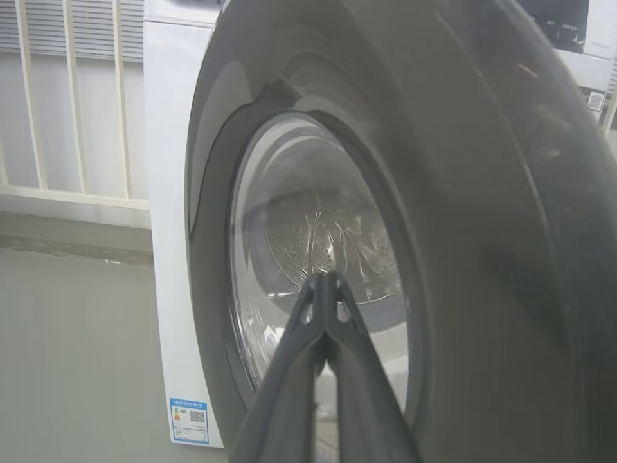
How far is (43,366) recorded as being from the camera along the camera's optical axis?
769 mm

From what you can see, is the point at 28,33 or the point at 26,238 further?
the point at 26,238

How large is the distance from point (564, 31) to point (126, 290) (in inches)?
48.31

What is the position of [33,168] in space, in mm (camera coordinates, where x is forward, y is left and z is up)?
(1146, 963, 220)

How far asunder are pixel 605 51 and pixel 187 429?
0.855 m

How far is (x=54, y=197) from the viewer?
119.2 centimetres

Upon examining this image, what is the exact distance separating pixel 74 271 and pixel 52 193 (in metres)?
0.300

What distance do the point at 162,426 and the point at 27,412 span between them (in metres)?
0.277

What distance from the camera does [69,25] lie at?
3.122 ft

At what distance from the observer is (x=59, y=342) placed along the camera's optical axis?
0.844m

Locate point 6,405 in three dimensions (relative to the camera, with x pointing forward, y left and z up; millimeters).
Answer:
(668, 622, -359)

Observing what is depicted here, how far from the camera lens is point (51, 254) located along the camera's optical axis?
1231 millimetres

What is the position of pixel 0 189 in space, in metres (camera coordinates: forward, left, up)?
(1.175, 1.111, 0.152)

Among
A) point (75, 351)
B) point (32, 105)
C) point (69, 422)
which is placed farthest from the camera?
point (32, 105)

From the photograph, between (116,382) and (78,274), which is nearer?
(116,382)

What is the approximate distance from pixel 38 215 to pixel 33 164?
26.5 cm

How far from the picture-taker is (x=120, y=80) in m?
1.016

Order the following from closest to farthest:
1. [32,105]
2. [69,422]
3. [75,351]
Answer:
[69,422] → [75,351] → [32,105]

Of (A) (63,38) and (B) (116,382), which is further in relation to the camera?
(A) (63,38)

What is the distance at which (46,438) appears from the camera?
61.4cm

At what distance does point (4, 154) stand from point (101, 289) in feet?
1.974

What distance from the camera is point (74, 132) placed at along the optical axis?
109.2 centimetres

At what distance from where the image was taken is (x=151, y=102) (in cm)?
39.6
